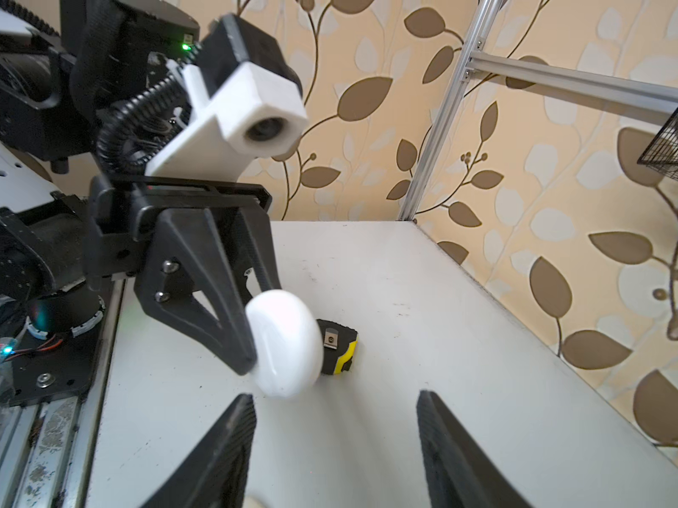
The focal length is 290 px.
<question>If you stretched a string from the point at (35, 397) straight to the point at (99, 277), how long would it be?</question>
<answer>9.7 in.</answer>
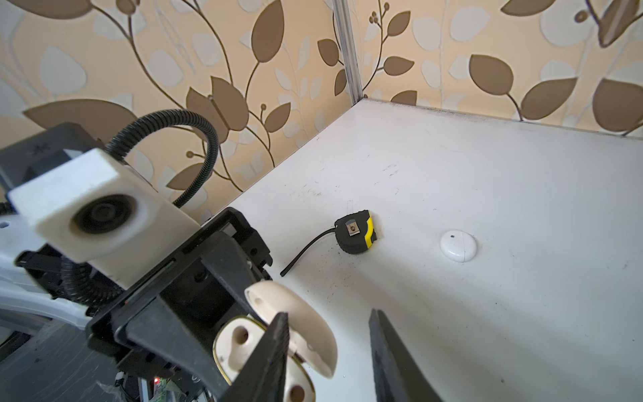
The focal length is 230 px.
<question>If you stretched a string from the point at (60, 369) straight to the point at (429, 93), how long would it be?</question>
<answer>39.2 in.</answer>
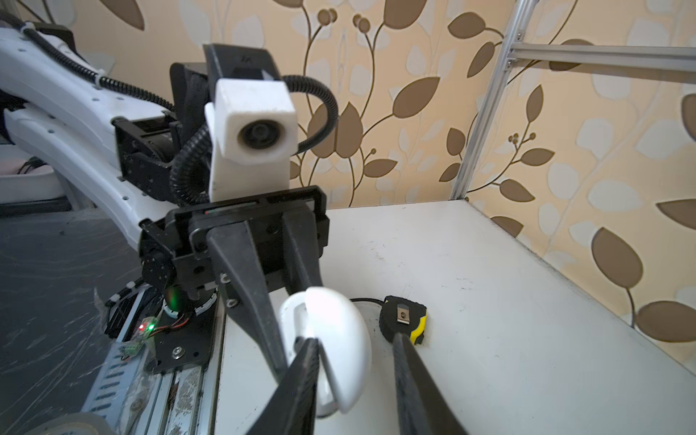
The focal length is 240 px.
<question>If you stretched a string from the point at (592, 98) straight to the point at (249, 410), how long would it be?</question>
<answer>32.1 in.</answer>
